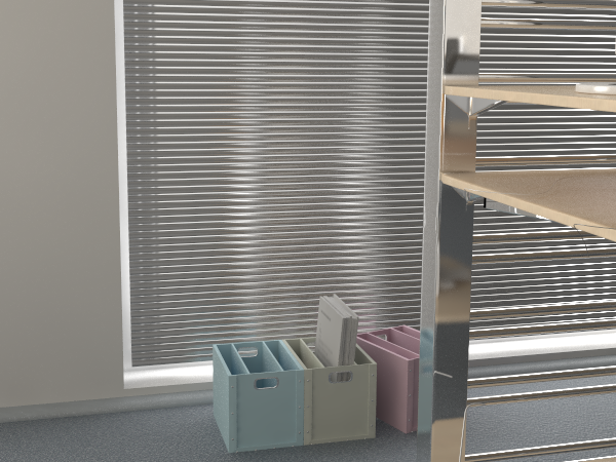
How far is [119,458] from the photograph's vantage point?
85.3 inches

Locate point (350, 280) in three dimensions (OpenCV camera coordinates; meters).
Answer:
(0.12, 0.14, 2.65)

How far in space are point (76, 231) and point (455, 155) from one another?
1.12 m

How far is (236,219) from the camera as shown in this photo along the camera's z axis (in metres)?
2.53

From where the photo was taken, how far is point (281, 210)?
256 centimetres

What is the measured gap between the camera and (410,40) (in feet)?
8.41

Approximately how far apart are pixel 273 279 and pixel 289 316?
0.40 feet

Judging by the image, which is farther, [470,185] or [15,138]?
[15,138]

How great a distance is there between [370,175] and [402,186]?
0.11m

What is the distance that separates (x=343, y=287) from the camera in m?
2.65

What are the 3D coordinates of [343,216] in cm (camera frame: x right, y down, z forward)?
(10, -4, 260)

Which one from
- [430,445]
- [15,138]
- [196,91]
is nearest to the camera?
[430,445]

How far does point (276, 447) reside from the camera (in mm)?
2227

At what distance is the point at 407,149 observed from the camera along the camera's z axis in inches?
103

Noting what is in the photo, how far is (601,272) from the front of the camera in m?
2.86

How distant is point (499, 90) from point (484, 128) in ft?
4.24

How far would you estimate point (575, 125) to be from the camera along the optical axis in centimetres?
274

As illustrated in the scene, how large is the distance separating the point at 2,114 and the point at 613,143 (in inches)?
70.1

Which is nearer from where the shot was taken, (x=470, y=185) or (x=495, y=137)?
(x=470, y=185)

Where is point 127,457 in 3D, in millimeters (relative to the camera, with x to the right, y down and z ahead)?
(-425, 534, 2170)

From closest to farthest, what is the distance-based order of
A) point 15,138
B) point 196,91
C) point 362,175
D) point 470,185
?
point 470,185 → point 15,138 → point 196,91 → point 362,175

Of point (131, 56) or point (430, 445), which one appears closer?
point (430, 445)

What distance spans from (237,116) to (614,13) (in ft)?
3.89
